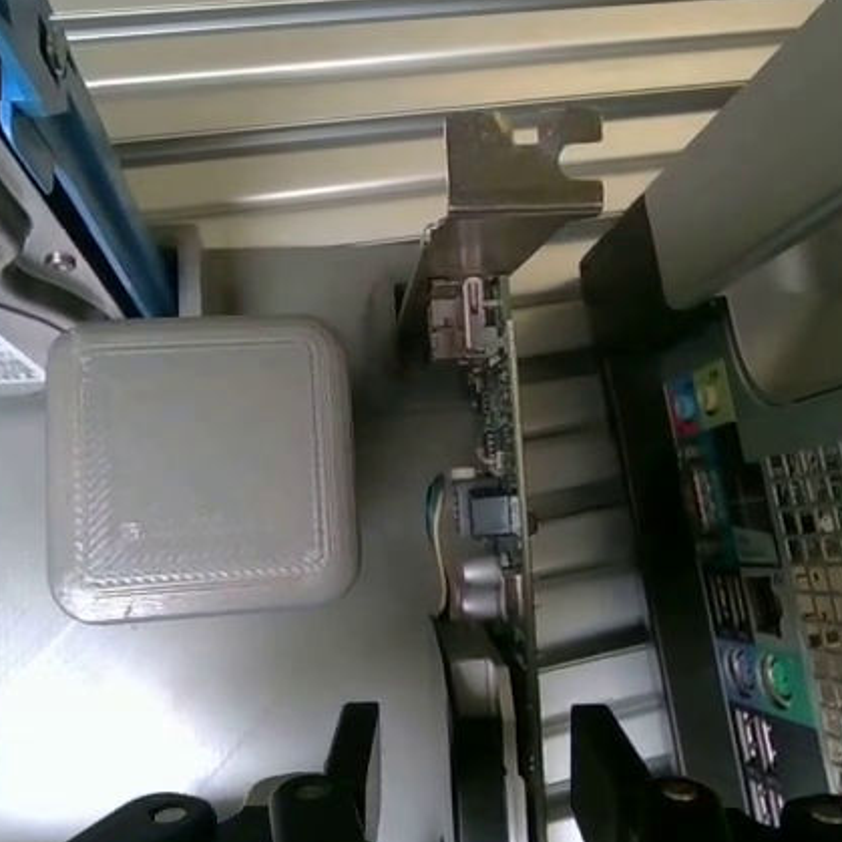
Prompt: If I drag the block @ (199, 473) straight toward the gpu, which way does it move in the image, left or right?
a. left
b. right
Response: b.

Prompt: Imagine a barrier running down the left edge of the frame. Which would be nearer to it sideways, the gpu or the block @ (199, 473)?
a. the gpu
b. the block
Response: b.

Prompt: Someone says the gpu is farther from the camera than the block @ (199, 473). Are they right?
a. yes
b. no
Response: a.

